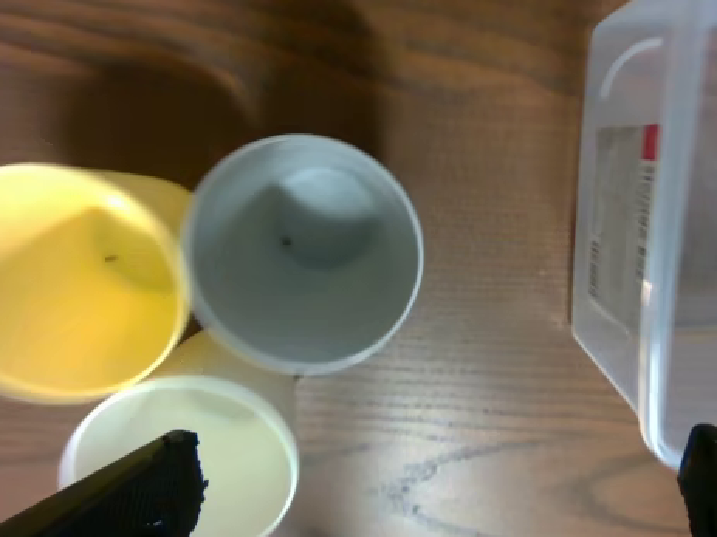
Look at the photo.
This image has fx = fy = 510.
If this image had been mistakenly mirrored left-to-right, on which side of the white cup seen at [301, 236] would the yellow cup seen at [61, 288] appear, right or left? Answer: right
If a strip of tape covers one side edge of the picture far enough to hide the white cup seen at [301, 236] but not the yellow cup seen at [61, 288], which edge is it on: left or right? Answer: right
